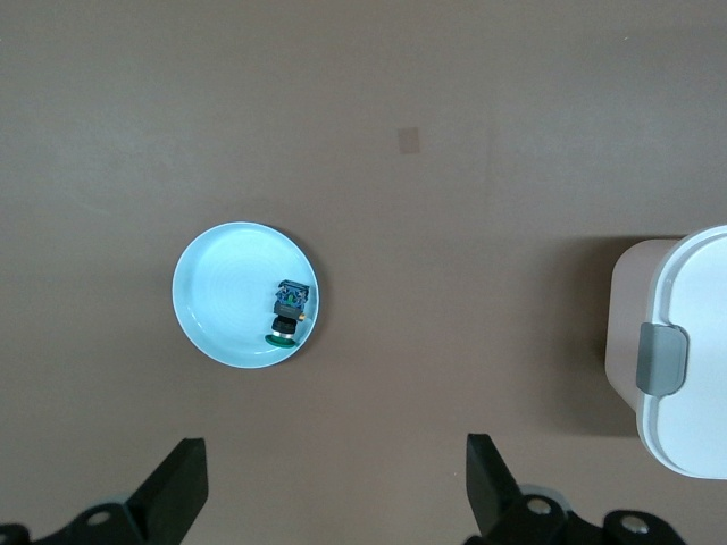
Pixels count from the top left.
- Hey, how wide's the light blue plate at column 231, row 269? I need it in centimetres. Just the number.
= 18.1
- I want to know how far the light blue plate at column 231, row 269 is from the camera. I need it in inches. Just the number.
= 21.8
